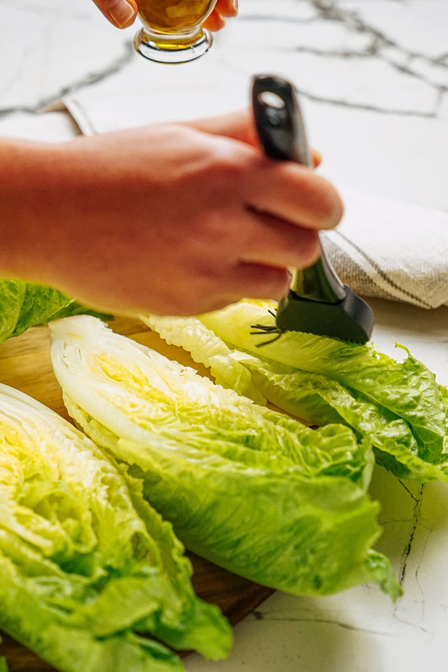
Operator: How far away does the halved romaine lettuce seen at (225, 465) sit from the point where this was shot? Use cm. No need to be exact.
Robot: about 47 cm
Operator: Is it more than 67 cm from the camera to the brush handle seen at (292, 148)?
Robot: nope
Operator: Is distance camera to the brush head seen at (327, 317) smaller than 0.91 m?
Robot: yep
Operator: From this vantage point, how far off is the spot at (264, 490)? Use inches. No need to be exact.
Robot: about 18 in
